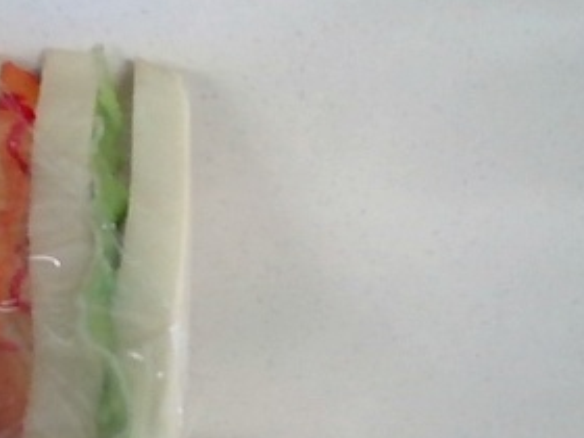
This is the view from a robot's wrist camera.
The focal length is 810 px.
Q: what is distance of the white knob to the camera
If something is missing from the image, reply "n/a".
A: n/a
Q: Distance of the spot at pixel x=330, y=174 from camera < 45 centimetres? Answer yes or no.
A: Yes
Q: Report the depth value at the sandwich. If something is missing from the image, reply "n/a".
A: 11.5 centimetres
